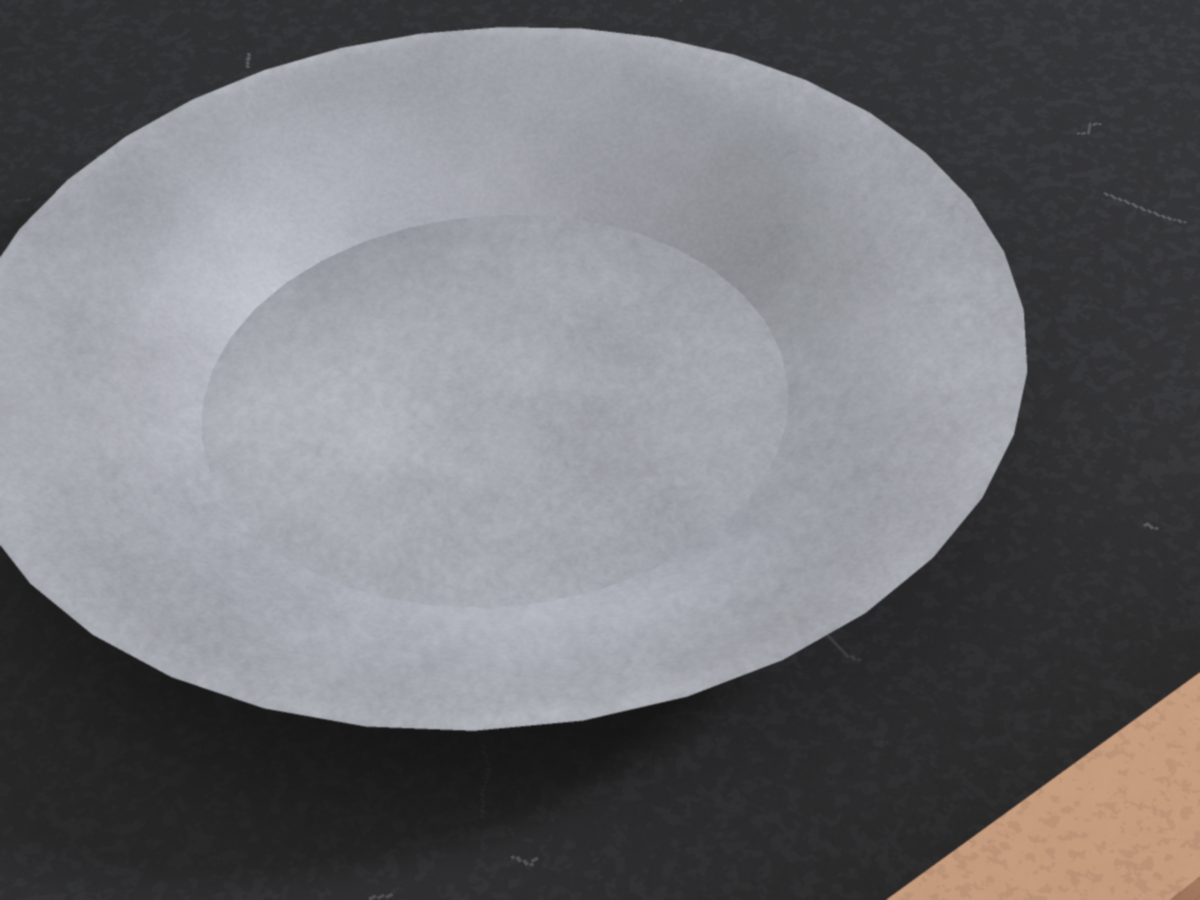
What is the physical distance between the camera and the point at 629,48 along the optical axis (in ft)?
1.518

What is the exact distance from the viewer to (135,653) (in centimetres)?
35.9

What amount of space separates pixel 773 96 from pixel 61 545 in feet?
0.496

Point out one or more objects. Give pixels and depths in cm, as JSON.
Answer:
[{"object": "plate", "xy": [497, 378], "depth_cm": 42.0}]

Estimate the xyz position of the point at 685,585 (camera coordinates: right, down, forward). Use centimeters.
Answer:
(1.2, 2.0, 37.9)

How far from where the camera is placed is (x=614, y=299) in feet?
1.423

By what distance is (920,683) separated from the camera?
0.374m

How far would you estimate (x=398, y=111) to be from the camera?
18.07 inches

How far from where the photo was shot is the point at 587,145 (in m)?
0.455

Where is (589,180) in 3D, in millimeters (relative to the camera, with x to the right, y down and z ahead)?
(-2, -47, 452)

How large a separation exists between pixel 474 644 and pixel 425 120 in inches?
4.90

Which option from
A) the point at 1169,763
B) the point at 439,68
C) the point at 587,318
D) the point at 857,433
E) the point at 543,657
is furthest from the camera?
the point at 439,68

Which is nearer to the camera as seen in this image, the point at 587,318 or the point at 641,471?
the point at 641,471

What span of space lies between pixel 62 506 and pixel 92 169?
0.079 meters

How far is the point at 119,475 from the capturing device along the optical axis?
1.301 feet

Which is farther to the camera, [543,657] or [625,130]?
[625,130]

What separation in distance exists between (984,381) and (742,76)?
88mm

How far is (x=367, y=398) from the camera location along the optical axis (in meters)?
0.418
